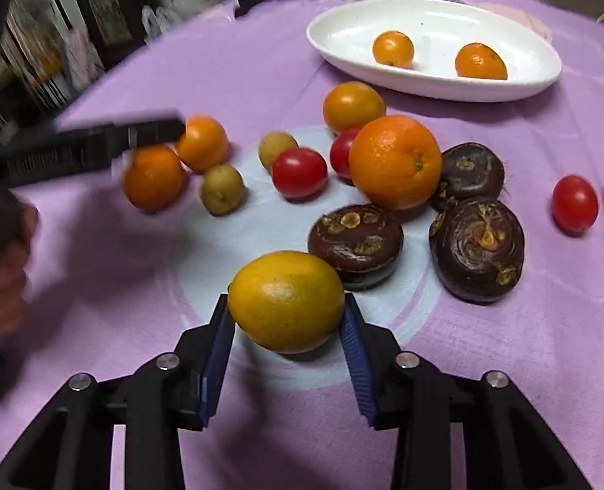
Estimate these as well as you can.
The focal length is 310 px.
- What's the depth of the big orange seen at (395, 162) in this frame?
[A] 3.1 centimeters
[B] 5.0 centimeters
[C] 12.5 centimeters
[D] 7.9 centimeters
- C
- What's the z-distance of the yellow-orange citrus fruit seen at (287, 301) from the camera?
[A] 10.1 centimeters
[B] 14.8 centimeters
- A
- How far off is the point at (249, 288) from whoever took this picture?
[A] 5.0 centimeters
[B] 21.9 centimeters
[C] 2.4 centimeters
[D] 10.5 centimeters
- D
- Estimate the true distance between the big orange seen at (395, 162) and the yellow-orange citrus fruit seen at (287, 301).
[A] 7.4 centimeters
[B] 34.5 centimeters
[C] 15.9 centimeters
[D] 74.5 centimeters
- A
